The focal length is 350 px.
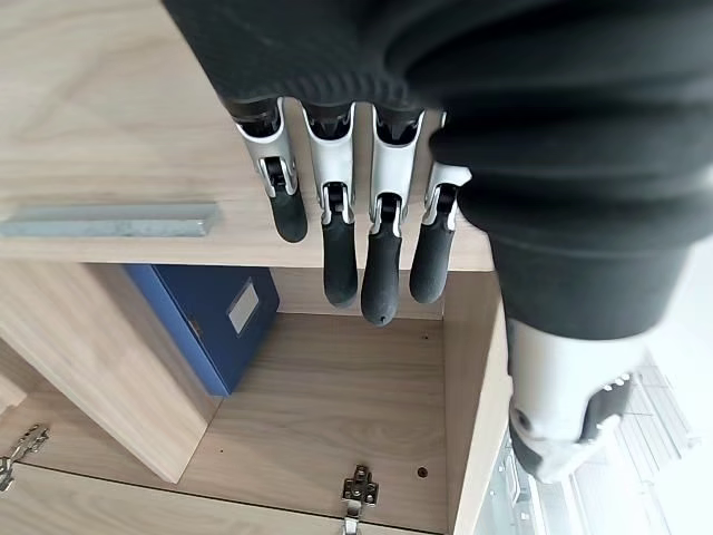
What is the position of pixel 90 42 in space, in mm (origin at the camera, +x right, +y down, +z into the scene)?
(-90, -81, 114)

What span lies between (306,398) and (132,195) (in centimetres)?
44.1

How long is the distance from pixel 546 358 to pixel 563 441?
27 millimetres

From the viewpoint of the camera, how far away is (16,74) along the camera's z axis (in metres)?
0.12

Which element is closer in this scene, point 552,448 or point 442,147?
point 442,147

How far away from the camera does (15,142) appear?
0.15 metres

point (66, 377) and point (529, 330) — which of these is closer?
point (529, 330)

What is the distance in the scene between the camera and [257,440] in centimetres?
50.5

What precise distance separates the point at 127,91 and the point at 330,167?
0.249 feet

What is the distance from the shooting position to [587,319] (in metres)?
0.06

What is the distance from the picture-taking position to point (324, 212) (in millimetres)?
136

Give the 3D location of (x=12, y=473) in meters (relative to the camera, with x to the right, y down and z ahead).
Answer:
(-0.523, 0.277, 0.509)

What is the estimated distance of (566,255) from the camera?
0.06 m

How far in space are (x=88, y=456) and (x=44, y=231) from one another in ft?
1.66

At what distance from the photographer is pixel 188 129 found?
0.13m

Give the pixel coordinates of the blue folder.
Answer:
[206, 323]

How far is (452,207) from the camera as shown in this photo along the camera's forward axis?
0.13 meters

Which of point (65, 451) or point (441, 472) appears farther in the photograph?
point (65, 451)
